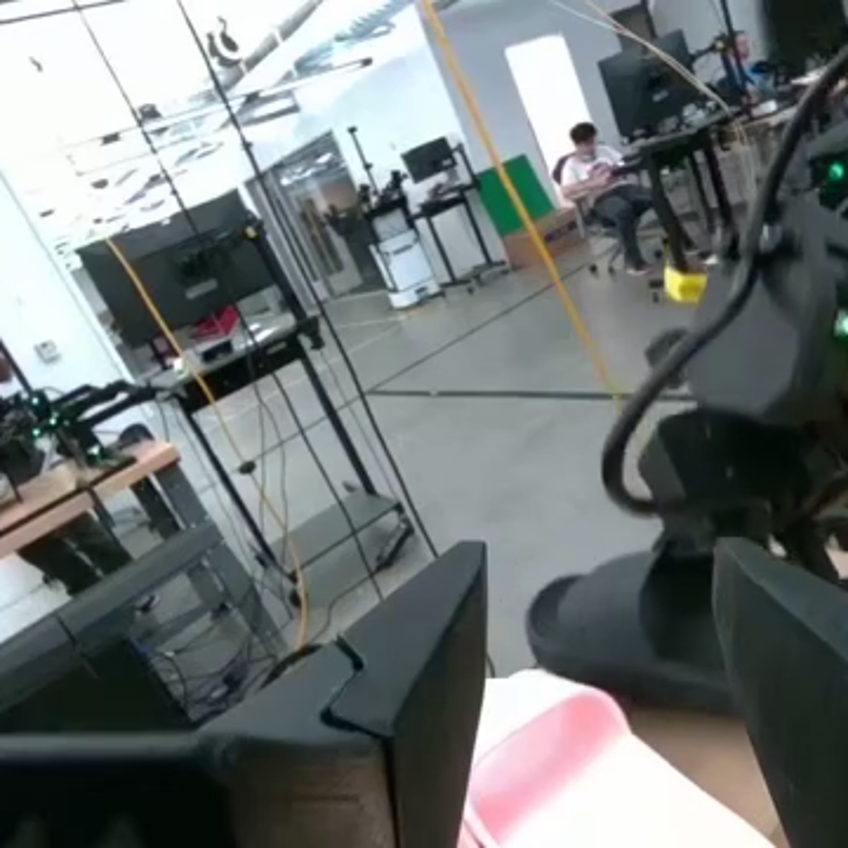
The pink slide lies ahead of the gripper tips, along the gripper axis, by 7.8 inches.
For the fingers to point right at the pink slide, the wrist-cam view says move down.
